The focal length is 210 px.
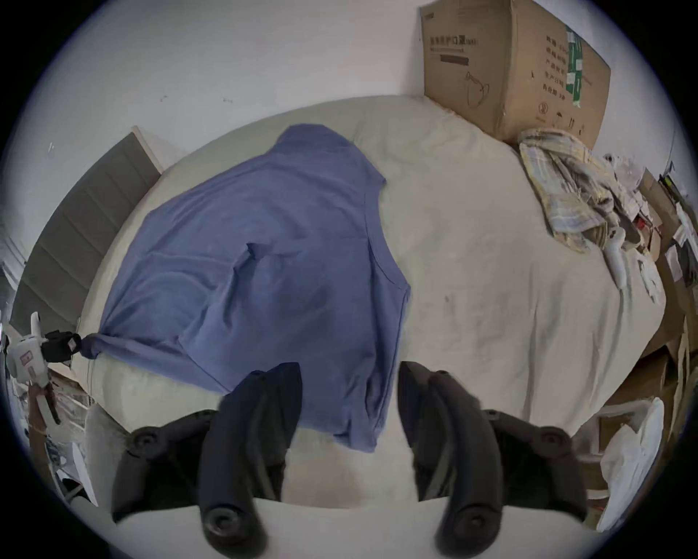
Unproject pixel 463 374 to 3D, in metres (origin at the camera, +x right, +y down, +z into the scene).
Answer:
(0.099, 0.081, 0.149)

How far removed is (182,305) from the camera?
22.0 cm

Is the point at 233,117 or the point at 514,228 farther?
the point at 233,117

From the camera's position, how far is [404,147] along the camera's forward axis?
35.1 centimetres

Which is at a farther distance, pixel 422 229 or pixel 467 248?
pixel 422 229

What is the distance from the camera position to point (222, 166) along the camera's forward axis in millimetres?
454

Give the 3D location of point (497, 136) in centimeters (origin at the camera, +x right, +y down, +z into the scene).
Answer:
(41.0, -39.5, 37.9)

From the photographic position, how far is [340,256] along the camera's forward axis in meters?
0.226

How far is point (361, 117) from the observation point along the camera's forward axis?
0.490 metres

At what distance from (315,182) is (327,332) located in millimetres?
245

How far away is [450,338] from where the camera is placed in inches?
6.58

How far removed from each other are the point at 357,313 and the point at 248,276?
13.4 centimetres

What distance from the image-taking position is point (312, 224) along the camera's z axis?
26.0cm

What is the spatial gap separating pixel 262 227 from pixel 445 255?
0.800 ft

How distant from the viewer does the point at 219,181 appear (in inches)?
15.76

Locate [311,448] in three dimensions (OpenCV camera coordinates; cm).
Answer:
(-3.2, 14.3, 13.6)

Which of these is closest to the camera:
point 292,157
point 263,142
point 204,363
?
point 204,363

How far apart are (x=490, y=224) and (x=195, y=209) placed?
1.791 feet

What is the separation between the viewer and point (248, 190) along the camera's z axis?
0.340m

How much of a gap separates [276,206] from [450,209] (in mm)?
255

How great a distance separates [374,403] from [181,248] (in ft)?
1.266

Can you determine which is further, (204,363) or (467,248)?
(467,248)

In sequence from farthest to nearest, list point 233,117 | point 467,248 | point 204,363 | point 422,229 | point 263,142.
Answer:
point 233,117, point 263,142, point 422,229, point 467,248, point 204,363
